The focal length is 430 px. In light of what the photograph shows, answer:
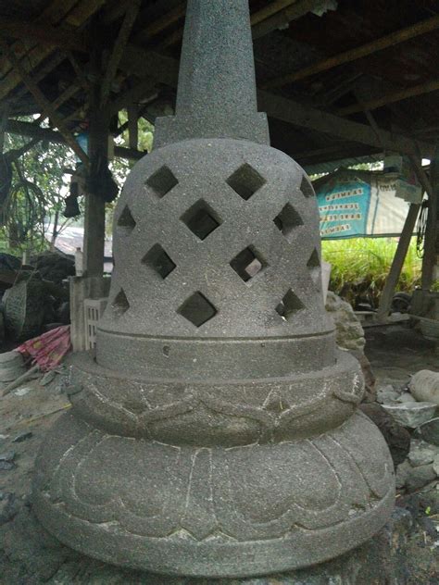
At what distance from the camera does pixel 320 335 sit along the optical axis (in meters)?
1.68

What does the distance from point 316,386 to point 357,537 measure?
48cm

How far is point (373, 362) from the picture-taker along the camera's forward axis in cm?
562

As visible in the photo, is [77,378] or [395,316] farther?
[395,316]

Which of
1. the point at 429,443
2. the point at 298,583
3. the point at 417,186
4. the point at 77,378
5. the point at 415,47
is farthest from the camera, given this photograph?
the point at 417,186

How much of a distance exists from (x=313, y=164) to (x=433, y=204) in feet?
7.45

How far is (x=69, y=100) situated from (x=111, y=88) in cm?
143

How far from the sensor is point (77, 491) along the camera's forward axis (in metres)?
1.39

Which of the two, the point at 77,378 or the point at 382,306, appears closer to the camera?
the point at 77,378

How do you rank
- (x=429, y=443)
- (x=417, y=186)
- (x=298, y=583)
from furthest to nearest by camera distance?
(x=417, y=186)
(x=429, y=443)
(x=298, y=583)

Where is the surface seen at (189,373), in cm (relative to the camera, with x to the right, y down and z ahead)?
(-10, 28, 149)

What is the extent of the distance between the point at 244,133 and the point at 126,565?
1635 millimetres

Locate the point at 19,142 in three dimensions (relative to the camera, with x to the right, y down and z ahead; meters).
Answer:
(-4.08, -3.08, 8.88)

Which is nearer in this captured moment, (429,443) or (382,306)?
(429,443)

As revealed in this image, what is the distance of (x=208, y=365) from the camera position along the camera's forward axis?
1.49 m

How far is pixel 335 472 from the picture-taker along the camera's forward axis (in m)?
1.41

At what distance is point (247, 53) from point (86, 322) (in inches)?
150

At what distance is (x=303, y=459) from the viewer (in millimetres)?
1401

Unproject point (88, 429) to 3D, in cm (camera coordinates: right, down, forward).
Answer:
(-48, 50, 158)

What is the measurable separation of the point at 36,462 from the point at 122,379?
56 cm

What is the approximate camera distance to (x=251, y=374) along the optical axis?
150cm

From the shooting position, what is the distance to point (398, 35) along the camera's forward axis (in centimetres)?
424

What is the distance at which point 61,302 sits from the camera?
7.15 m
